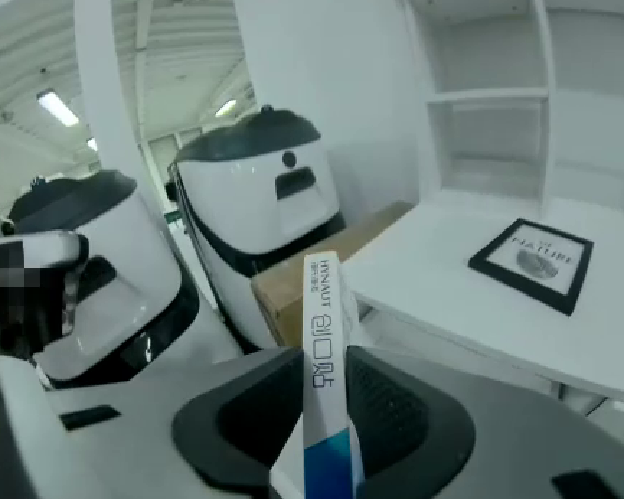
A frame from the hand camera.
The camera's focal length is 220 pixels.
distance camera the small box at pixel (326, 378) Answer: About 10.2cm.
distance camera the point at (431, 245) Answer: About 34.1cm.
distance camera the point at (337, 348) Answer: About 10.7cm.
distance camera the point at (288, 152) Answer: About 64.8cm.
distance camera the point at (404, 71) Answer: About 55.8cm.
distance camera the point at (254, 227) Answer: About 64.7cm.
